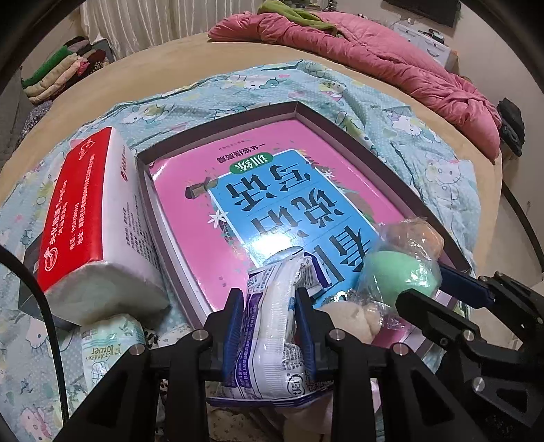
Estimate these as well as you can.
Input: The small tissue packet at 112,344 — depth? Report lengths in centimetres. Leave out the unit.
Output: 8.9
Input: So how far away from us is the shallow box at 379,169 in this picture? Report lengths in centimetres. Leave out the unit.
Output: 21.0
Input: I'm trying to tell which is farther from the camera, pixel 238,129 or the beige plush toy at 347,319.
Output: pixel 238,129
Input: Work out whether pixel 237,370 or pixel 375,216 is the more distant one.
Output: pixel 375,216
